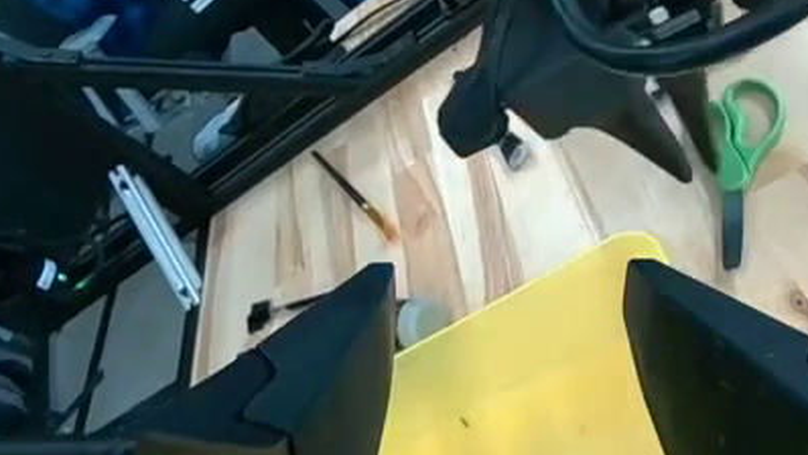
The scissors, relative to the gripper: left side or right side? -> right
If the gripper moves 60 centimetres in the direction it points, is it still short of the scissors, or not? (yes/no) -> No.
